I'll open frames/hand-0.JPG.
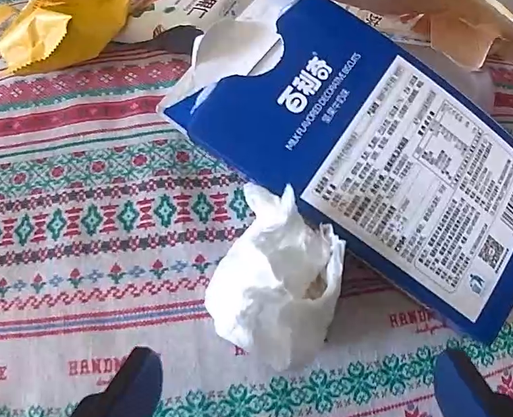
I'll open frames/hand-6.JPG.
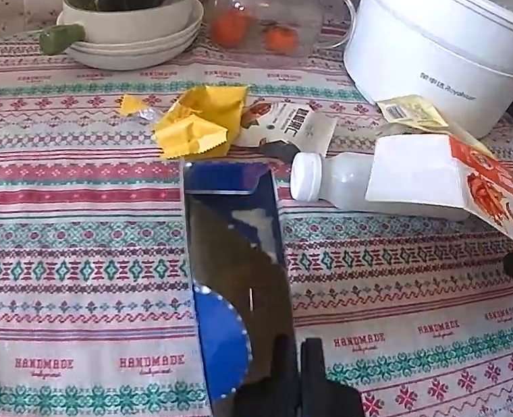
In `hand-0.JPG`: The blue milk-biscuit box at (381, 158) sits 156mm from the camera.
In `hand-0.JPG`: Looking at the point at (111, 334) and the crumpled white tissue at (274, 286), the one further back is the point at (111, 334).
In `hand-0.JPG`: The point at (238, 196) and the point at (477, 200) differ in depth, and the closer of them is the point at (477, 200).
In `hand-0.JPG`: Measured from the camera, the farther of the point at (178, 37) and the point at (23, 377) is the point at (178, 37).
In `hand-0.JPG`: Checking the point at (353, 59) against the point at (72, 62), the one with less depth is the point at (353, 59).
